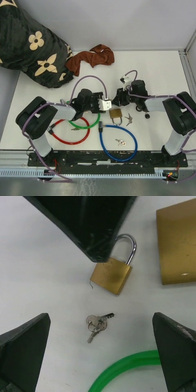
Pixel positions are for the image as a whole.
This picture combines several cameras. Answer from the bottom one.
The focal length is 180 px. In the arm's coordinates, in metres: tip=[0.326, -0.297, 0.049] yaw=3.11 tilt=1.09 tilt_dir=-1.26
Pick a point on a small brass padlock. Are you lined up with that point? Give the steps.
Small brass padlock: pixel (112, 274)
Where the gripper would land if lowered vertically: (120, 315)
Offset right in the picture ≈ -0.002 m
Offset up in the picture ≈ 0.041 m
Picture right, in the arm's axes = (cos(yaw), sin(yaw)) = (cos(3.11), sin(3.11)) = (-1.000, 0.032)
Picture up, in the arm's axes = (-sin(yaw), cos(yaw)) = (-0.032, -1.000)
Move = offset right · picture right + offset up · picture up = -0.002 · (-1.000, 0.032) + 0.041 · (-0.032, -1.000) = (0.001, -0.041) m
Target = tip + move = (0.326, -0.297) + (0.001, -0.041) = (0.327, -0.338) m
Length of the move = √(0.001² + (-0.041)²) = 0.041 m
Lined up (within 0.02 m)? 0.041 ≥ 0.02, so no
